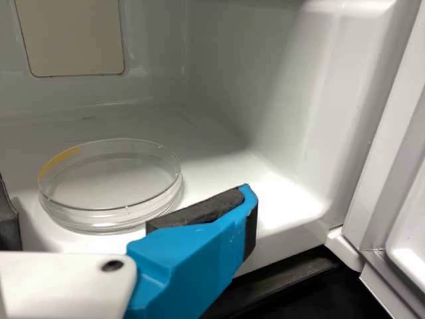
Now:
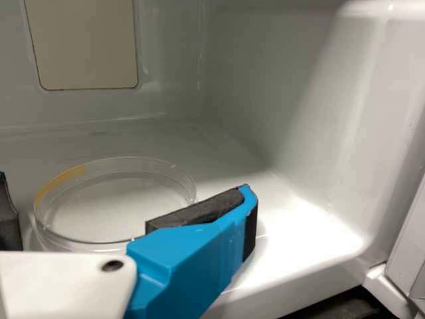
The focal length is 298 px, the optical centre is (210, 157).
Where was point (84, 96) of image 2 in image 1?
[73, 81]
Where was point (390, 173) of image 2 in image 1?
[343, 147]
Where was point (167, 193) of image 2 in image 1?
[156, 170]
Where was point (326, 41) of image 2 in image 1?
[293, 33]
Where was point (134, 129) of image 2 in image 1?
[122, 113]
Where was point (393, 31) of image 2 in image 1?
[345, 27]
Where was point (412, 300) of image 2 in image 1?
[361, 253]
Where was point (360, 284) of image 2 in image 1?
[323, 244]
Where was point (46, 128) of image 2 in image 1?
[37, 113]
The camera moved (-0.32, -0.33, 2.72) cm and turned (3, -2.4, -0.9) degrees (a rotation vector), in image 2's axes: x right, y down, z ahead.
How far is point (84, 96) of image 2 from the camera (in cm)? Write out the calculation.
In image 1: (73, 81)
Lens distortion: small
Without the rotation = (73, 81) rotated by (-3, 2.4, 0.9) degrees = (90, 97)
Shift in x = 90 - 84 = 6 px, too small to triangulate
Depth ≈ 35.3 cm
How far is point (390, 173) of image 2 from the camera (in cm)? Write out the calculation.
In image 1: (343, 147)
Lens distortion: small
Without the rotation = (343, 147) rotated by (-3, 2.4, 0.9) degrees = (358, 165)
Shift in x = 358 - 390 = -32 px
Pixels from centre = 358 - 210 = 148 px
Depth = (focal length × move right - pixels from centre × move ahead) / shift = (298 × (-0.32) - 148 × 2.72) / (-32) = (-95.36 - 402.56) / (-32) = -497.92 / (-32) = 15.6 cm
